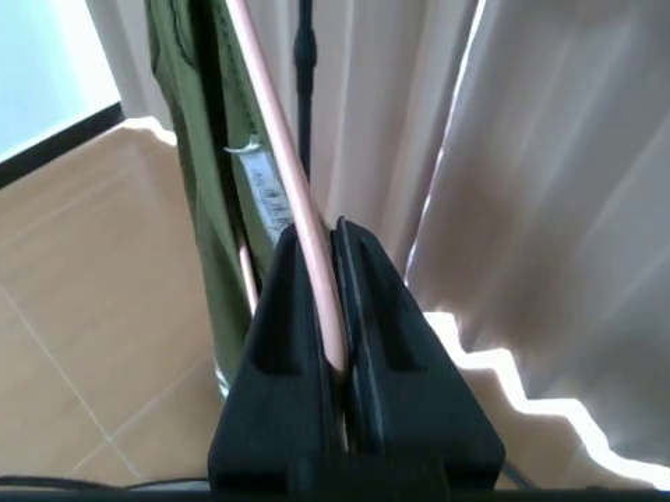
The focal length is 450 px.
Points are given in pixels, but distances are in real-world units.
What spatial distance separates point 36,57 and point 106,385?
1.126 m

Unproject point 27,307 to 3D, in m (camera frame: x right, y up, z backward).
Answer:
(-0.919, -0.169, -1.273)

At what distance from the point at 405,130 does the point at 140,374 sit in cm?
90.4

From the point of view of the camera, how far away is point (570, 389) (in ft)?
3.332

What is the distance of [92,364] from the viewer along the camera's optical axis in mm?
1173

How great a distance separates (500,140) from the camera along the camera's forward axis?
2.292 feet

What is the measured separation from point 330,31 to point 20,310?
119.8cm

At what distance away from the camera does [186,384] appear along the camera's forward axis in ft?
3.742

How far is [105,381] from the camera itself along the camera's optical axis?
1.147 meters

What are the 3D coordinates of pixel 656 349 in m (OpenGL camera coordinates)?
(0.544, -0.167, -0.817)

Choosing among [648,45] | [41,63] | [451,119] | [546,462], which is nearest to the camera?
[648,45]

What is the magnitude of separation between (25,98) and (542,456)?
1876 mm

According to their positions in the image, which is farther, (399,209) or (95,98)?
(95,98)

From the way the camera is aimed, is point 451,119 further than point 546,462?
No

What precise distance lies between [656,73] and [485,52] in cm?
18.9

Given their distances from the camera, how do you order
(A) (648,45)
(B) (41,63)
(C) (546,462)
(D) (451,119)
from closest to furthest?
(A) (648,45), (D) (451,119), (C) (546,462), (B) (41,63)

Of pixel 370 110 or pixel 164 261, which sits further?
pixel 164 261

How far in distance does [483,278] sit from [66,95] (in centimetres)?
156.2

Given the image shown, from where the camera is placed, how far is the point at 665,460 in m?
0.914

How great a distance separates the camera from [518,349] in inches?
40.97

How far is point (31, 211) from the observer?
147.6 centimetres

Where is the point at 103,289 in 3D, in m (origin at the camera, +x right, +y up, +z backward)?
(-0.691, -0.115, -1.302)

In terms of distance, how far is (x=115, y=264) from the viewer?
1.352m
